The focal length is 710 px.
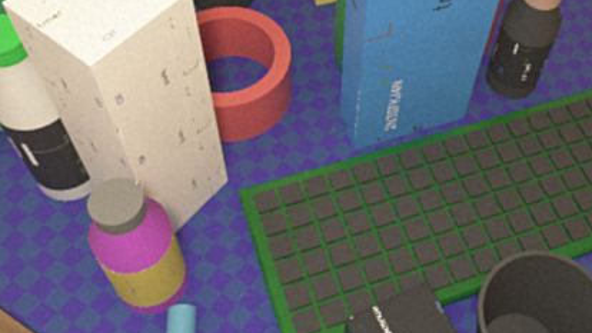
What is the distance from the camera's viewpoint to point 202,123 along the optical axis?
1.561 ft

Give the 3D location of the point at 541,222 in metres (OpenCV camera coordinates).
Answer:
(0.181, 0.042, 0.514)

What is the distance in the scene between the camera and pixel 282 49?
563 mm

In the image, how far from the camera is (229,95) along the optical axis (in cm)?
54.1

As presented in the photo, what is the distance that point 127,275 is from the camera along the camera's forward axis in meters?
0.449

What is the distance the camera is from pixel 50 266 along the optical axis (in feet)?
1.731

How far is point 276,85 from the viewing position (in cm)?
54.5

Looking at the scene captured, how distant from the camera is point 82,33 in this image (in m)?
0.366

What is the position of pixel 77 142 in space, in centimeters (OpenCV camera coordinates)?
(-13.9, -1.7, 48.2)

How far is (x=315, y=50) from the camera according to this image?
24.54 inches

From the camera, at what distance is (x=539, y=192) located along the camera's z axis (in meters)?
0.527

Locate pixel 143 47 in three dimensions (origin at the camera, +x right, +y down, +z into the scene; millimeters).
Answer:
(-78, -62, 381)
